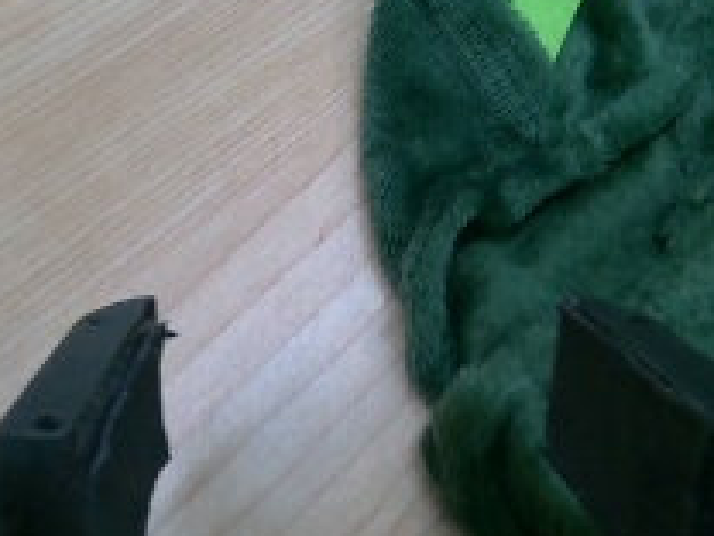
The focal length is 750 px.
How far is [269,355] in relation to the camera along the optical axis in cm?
14.6

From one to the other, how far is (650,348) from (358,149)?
9.4 cm

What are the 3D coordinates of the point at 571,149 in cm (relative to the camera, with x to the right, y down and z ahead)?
(4.2, -2.3, 15.6)

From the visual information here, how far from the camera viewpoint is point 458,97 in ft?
0.517

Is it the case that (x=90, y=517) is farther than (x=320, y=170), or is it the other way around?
(x=320, y=170)

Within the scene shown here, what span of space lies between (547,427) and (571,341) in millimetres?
17

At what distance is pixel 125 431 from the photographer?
3.16 inches

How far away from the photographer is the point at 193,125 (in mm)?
164

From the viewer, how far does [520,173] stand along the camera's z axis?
154 millimetres

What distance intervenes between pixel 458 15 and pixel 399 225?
0.045m

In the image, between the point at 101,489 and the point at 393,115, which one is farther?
the point at 393,115

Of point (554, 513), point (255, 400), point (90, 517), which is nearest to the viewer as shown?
point (90, 517)

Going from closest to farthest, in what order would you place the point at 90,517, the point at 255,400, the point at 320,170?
1. the point at 90,517
2. the point at 255,400
3. the point at 320,170

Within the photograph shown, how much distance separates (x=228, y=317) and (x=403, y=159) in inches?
1.92

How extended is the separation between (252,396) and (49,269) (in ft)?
0.162

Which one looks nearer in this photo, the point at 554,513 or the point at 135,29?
the point at 554,513

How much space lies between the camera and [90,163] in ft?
0.516

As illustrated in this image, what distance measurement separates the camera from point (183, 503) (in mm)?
134

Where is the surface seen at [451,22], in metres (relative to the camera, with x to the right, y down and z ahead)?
(0.019, -0.050, 0.159)

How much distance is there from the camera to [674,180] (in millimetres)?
162

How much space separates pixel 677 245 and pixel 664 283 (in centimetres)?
1.3

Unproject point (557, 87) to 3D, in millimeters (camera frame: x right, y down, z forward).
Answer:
(40, -36, 157)

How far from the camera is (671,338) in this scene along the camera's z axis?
3.45 inches
